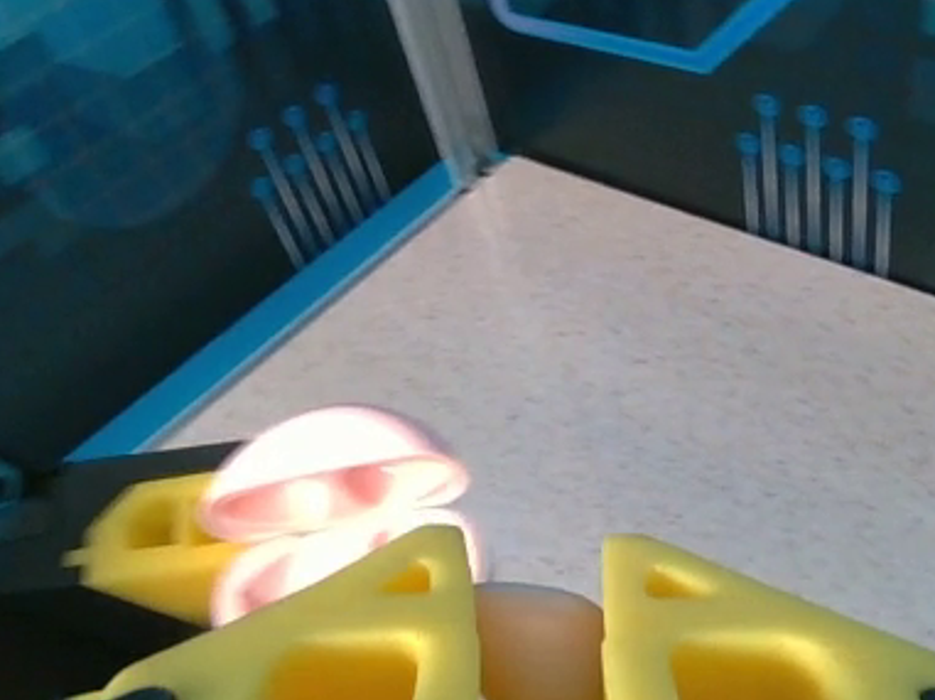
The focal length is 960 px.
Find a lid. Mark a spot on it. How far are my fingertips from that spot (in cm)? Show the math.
Where the fingertips would meet: at (542, 585), depth ≈ 9.3 cm
Lid: at (332, 465), depth ≈ 16.7 cm
Forward = object depth - fingertip depth = 16.7 - 9.3 = 7.4 cm
Right of the fingertips ≈ -3.6 cm
Down from the fingertips ≈ 0.7 cm
Distance = √(forward² + right² + down²) = √(7.4² + (-3.6)² + 0.7²) = 8.3 cm
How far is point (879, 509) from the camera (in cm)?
57.1
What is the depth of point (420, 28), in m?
0.89
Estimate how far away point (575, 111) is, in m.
0.86
